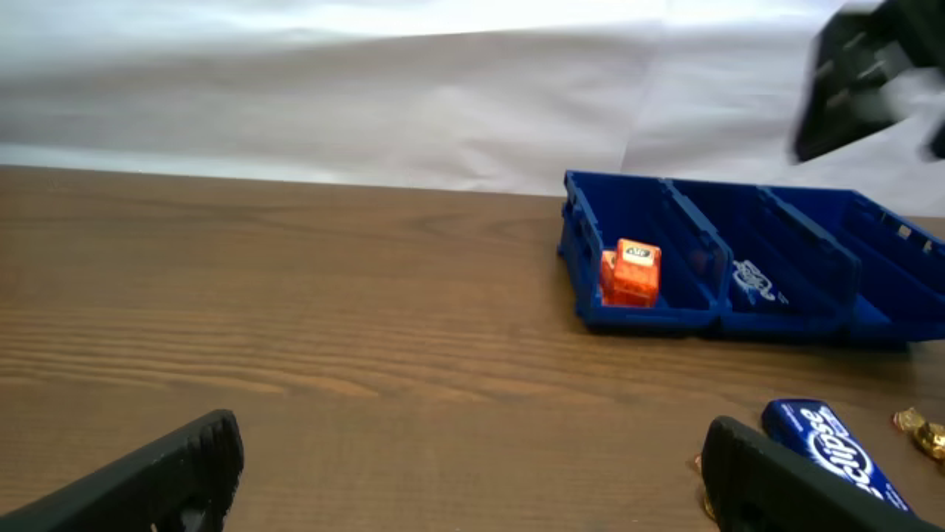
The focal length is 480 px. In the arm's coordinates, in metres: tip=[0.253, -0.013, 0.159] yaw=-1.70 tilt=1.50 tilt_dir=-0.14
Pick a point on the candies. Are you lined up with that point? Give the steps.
Candies: at (839, 449)
Spot straight below the gripper: below the picture
Error right in the picture ≈ 0.223 m
Error up in the picture ≈ 0.133 m
Picture right, in the arm's axes = (cos(yaw), sin(yaw)) = (cos(-1.70), sin(-1.70)) = (-0.129, -0.992)
Picture up, in the arm's axes = (-sin(yaw), cos(yaw)) = (0.992, -0.129)
Move = error right × picture right + error up × picture up = 0.223 × (-0.129, -0.992) + 0.133 × (0.992, -0.129) = (0.103, -0.238) m
Target = tip + move = (0.253, -0.013) + (0.103, -0.238) = (0.356, -0.251) m
Distance to move = √(0.103² + (-0.238)²) = 0.259 m
Lined up (within 0.02 m)? 0.259 ≥ 0.02, so no
